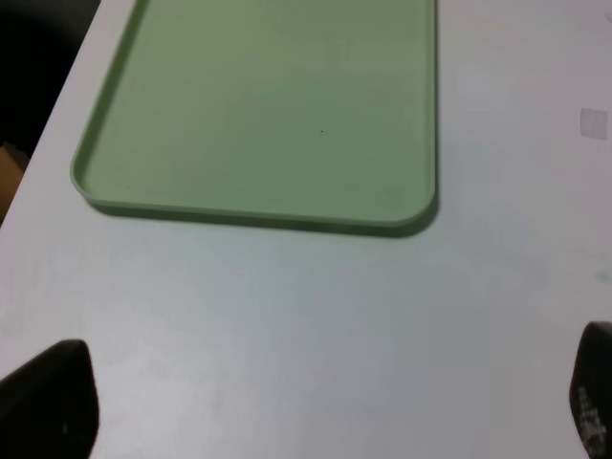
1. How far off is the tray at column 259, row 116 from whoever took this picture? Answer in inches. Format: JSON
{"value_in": 17.9}
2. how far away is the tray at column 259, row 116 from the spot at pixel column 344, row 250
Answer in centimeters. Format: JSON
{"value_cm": 13.4}
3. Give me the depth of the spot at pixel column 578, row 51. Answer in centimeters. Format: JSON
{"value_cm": 48.6}
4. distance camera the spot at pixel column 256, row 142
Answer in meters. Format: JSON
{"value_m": 0.441}
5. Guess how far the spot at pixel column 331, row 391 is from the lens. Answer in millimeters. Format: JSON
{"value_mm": 349}
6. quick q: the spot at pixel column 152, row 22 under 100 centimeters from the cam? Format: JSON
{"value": true}
